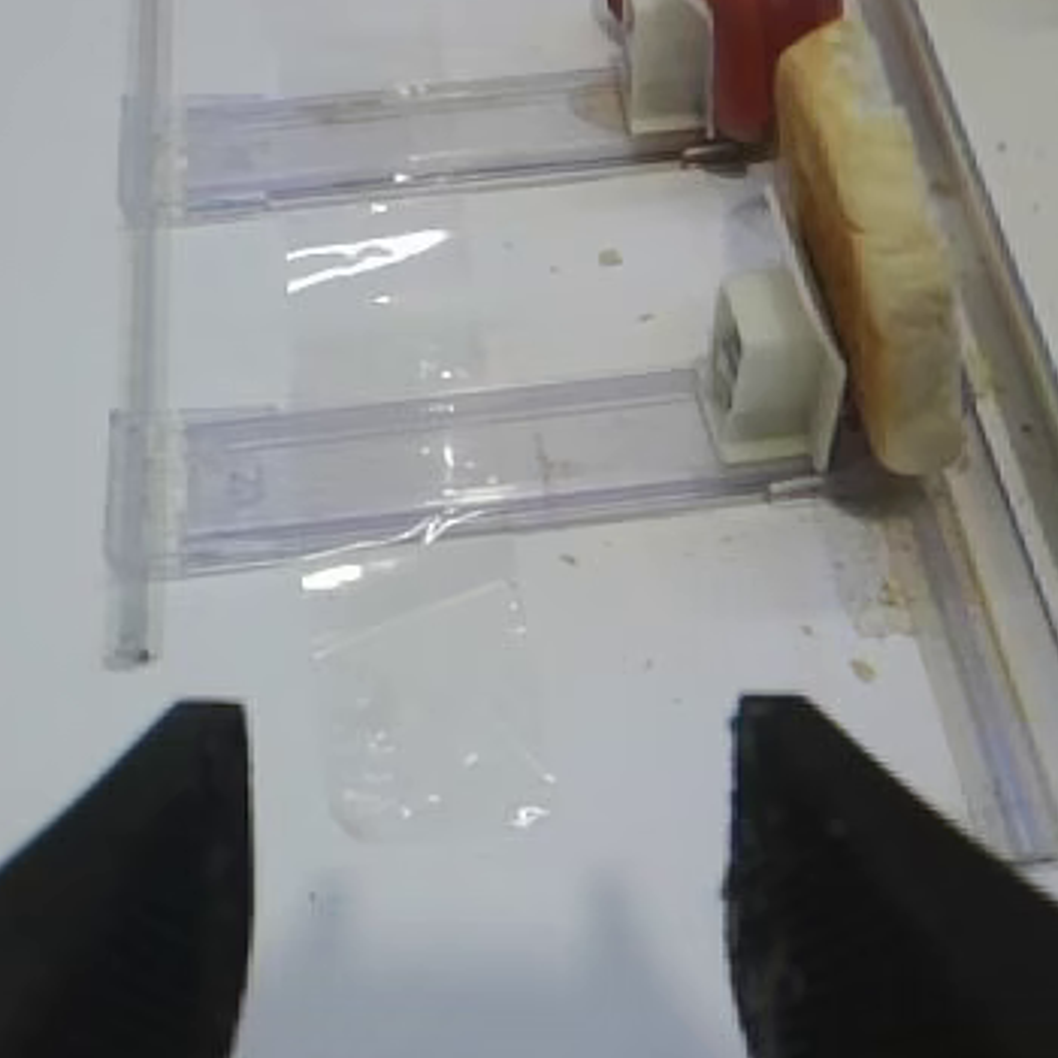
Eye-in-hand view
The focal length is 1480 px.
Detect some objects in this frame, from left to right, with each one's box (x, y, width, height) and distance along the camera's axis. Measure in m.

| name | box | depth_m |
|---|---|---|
| white plastic block | [704, 187, 142, 285] | 0.295 |
| bread slice | [777, 18, 187, 457] | 0.254 |

